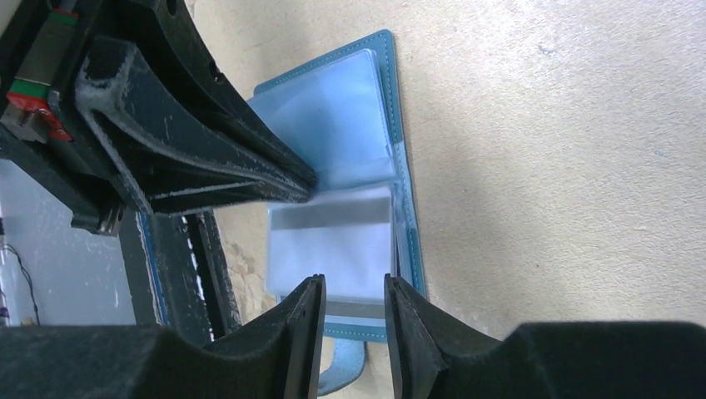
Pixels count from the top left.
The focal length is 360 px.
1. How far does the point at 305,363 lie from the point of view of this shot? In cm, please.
11.0
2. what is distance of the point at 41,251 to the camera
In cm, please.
49.1
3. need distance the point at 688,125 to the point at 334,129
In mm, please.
145
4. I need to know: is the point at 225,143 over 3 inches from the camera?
Yes.
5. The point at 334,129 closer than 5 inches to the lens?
No.
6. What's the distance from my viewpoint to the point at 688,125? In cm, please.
12.1
